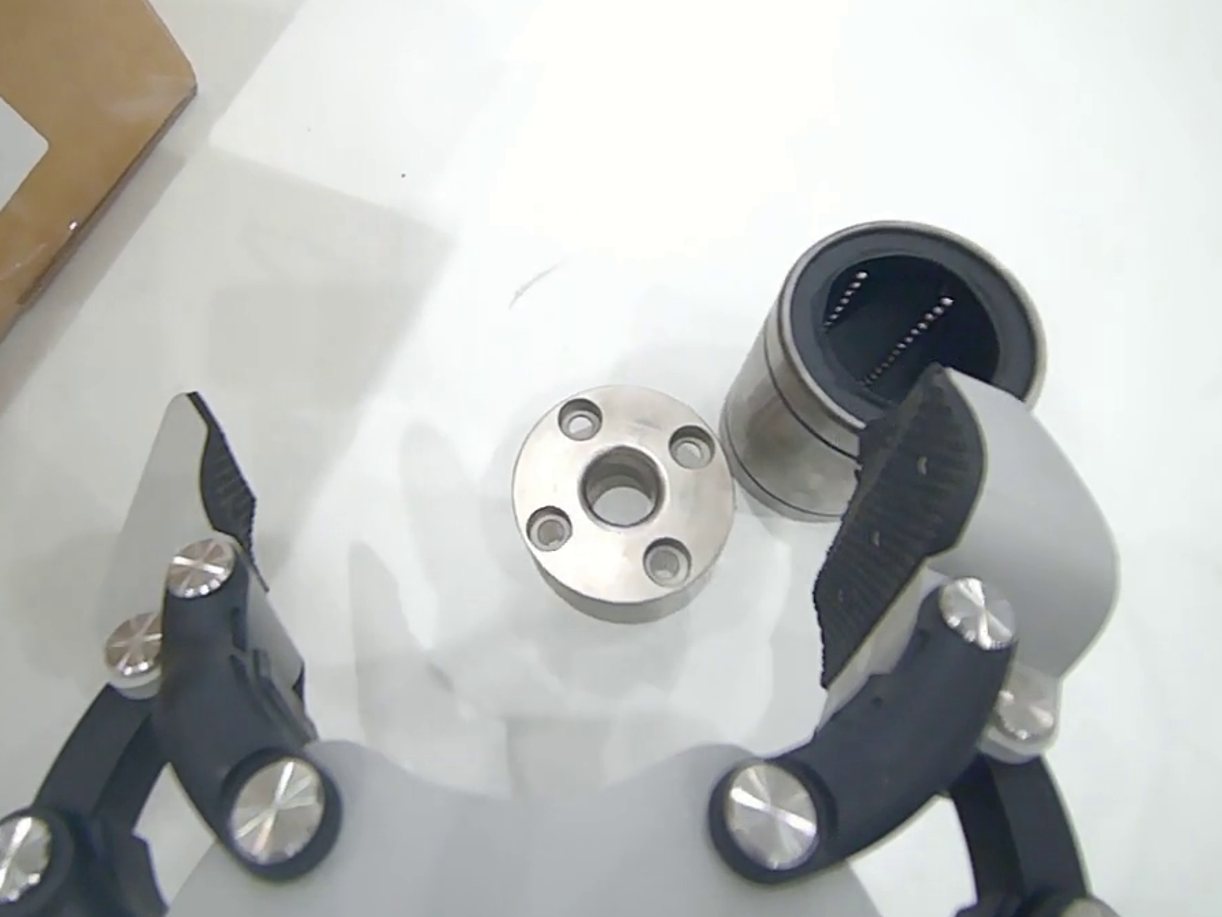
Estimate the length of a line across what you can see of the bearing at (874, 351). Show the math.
Actual size: about 7.8 cm
Edge pixels: (724, 444), (1005, 271)
Size in the image = sqrt((1005 - 724)^2 + (444 - 271)^2) = 330 px
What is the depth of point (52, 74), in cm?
21.1
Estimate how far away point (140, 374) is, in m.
0.219
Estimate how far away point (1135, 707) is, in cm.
15.2
